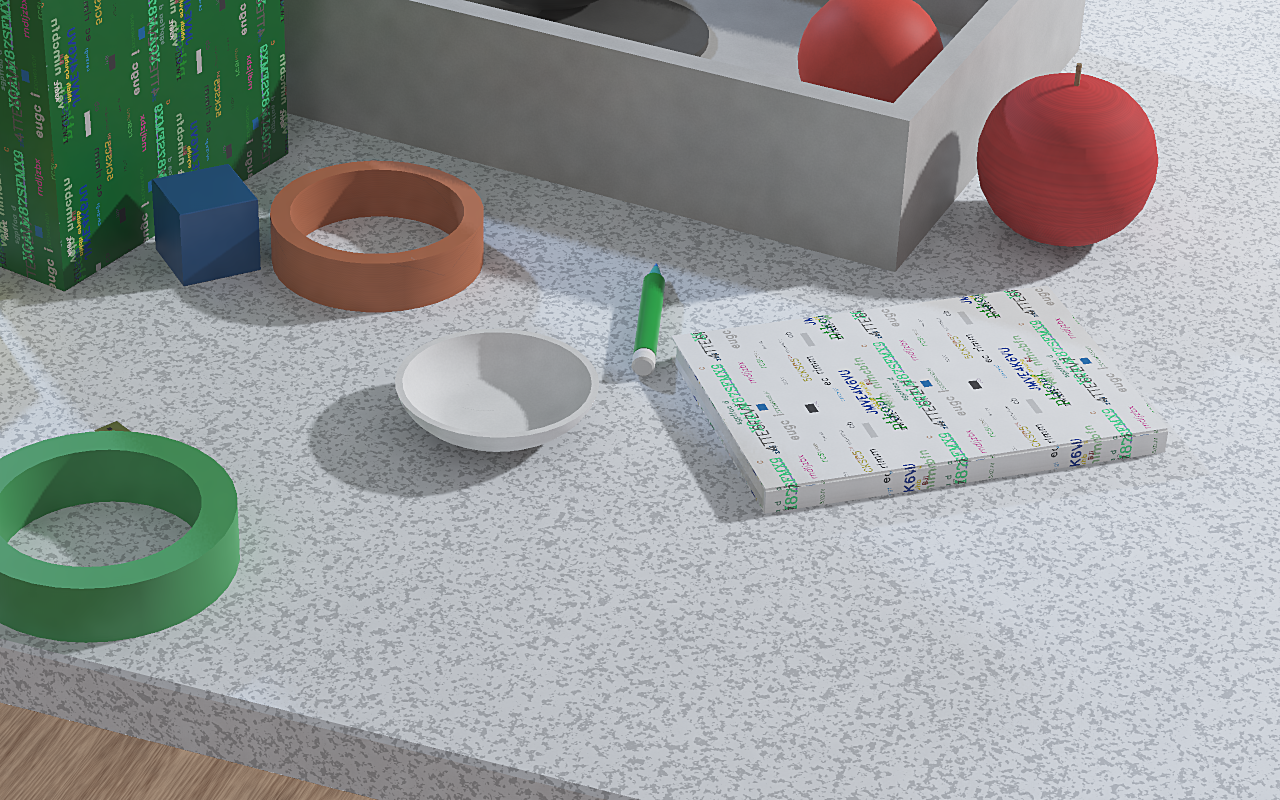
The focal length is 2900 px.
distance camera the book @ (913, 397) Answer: 3.9 feet.
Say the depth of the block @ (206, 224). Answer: 4.1 feet.
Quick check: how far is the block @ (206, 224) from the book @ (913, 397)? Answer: 1.0 feet.
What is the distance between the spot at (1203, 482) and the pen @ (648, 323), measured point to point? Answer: 0.8 feet.
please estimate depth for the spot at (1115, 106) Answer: 4.2 feet.
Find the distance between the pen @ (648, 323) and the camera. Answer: 4.0 feet.
